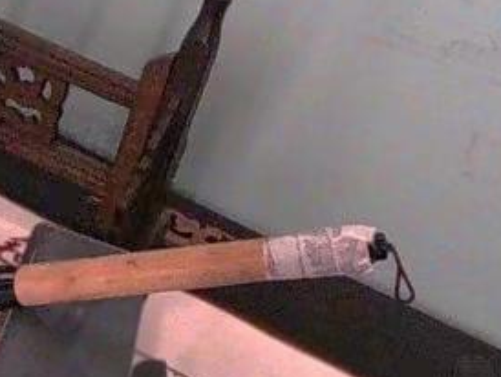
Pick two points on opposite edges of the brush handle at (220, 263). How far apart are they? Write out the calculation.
Actual size ~ 11.2 cm
Edge pixels: (16, 284), (372, 248)
Size in the image = sqrt((372 - 16)**2 + (284 - 248)**2) = 358 px
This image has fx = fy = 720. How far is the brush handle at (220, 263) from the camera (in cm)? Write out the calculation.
Distance = focal length * actual size / size in the image = 720 * 11.2 / 358 = 22.5 cm
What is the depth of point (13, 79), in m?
0.331
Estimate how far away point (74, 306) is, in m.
0.248
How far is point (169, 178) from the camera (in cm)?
33.8
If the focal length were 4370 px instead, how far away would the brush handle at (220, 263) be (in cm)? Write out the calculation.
Distance = focal length * actual size / size in the image = 4370 * 11.2 / 358 = 136.7 cm
